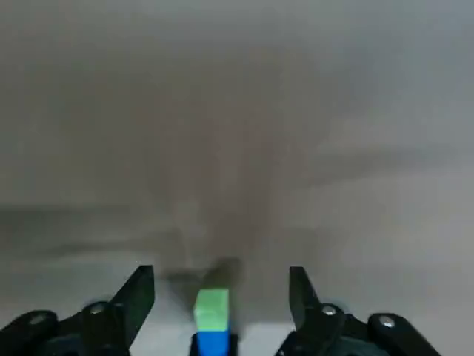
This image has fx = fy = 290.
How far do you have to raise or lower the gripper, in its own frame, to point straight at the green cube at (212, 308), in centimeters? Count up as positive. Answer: -3.0
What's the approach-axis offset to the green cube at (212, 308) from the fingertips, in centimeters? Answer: 1.8
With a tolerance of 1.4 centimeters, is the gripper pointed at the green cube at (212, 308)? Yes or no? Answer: No.
